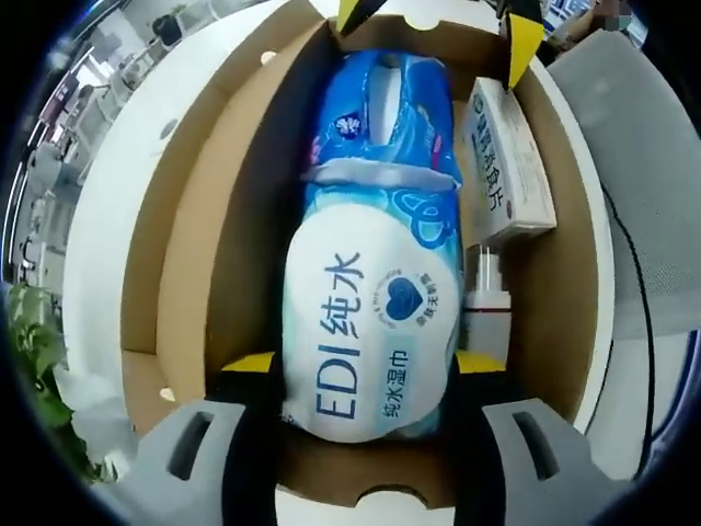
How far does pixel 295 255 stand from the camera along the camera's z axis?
0.311 ft

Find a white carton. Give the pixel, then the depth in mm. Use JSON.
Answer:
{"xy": [506, 164], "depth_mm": 99}

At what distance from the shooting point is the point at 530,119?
10.1 centimetres

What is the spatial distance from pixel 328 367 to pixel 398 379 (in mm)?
28

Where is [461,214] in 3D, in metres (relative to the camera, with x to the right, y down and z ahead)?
(0.073, -0.030, 0.155)

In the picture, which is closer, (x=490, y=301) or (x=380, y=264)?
(x=380, y=264)

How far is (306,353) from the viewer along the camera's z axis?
8.8 centimetres

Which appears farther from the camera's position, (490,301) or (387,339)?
(490,301)

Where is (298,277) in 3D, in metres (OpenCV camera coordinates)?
(-0.025, 0.009, 0.093)

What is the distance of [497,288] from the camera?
12.0 centimetres

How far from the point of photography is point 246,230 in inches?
3.53

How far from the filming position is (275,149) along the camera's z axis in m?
0.101

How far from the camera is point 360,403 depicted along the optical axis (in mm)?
81

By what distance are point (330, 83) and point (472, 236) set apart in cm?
15.0

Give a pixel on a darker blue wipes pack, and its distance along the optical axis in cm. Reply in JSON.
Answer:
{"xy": [383, 104], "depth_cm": 11.8}

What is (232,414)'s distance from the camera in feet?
0.170

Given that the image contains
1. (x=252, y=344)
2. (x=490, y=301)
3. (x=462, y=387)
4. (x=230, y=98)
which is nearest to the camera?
(x=462, y=387)

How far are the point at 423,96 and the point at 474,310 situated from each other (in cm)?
13.6

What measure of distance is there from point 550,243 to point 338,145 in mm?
129

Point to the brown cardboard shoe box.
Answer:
(559, 296)

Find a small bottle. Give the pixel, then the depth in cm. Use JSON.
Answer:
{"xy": [485, 307], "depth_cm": 11.7}
